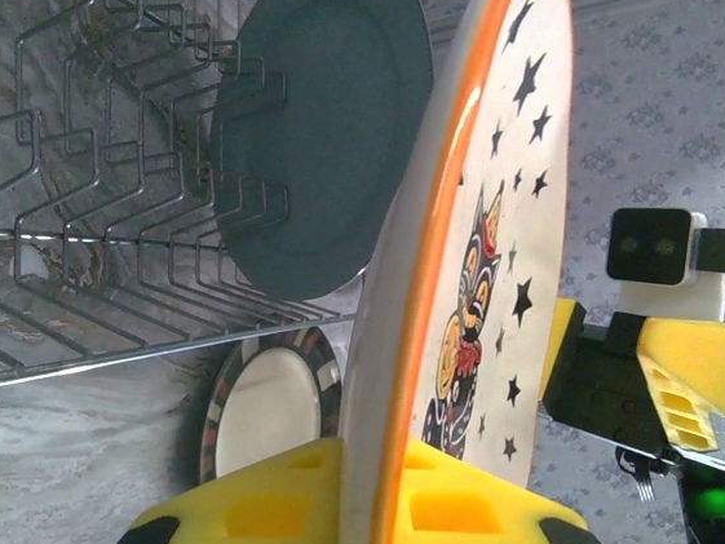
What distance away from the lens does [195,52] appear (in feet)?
1.304

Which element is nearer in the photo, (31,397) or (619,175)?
(31,397)

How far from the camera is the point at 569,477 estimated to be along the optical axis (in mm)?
752

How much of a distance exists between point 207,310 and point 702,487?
1.175 feet

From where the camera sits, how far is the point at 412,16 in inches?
10.53

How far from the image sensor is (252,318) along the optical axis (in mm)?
450

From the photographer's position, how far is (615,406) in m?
0.260

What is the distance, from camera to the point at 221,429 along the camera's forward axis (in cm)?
39.4

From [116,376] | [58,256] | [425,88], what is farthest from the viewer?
[116,376]

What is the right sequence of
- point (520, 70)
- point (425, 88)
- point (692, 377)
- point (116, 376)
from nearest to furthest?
point (520, 70)
point (692, 377)
point (425, 88)
point (116, 376)

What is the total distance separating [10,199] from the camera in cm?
26.5

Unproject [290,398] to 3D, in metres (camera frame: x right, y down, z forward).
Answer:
(-0.069, 0.121, 0.484)

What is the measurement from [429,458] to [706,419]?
0.539ft

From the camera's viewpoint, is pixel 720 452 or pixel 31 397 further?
pixel 31 397

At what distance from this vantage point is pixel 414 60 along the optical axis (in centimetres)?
27.0

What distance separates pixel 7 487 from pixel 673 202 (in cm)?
81.0

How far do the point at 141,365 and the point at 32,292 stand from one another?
91mm

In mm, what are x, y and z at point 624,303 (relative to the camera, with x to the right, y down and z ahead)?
(144, 17, 279)

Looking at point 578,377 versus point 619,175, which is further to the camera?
point 619,175

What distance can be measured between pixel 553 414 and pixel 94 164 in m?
0.305

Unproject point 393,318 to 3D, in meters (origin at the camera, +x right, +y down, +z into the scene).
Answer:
(0.003, 0.005, 0.058)

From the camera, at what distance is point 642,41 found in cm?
74.7

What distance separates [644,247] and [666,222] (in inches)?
0.64
